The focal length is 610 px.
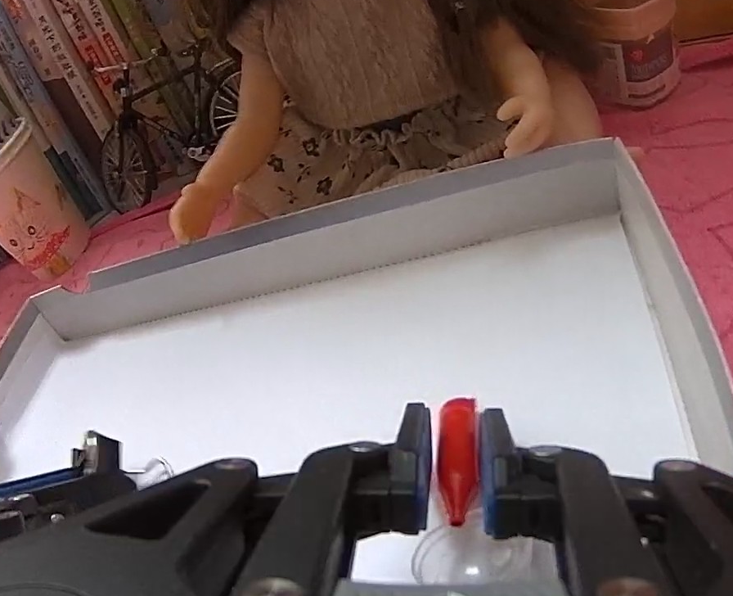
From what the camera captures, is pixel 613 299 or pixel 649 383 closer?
pixel 649 383

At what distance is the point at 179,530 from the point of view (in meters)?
0.07

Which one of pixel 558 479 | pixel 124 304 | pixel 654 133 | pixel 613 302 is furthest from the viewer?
pixel 124 304

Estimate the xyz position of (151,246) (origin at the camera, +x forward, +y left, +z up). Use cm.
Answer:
(36.6, 13.6, 3.1)

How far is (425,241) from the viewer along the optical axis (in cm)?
24.0

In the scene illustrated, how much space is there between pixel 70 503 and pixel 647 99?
0.30m

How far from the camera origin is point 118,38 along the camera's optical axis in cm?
36.9

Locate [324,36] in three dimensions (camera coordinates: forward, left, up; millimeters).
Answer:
(253, 21, 115)

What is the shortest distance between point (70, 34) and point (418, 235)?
311mm

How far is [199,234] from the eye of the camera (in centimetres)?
26.8

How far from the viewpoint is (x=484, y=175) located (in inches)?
8.66

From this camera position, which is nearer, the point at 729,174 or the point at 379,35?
the point at 729,174

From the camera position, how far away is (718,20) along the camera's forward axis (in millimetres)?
274

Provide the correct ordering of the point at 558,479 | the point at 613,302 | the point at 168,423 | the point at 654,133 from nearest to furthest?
the point at 558,479 → the point at 613,302 → the point at 168,423 → the point at 654,133

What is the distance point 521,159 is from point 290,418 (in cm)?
12.4

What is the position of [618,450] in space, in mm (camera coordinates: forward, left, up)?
(155, -69, -43)

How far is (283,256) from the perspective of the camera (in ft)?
0.84

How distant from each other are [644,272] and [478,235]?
69mm

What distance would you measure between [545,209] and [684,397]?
3.79 inches

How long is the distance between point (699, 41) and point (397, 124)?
0.18 metres

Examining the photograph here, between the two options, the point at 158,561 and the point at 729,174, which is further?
the point at 729,174

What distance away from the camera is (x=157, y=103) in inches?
15.11

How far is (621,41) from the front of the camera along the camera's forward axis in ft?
0.82
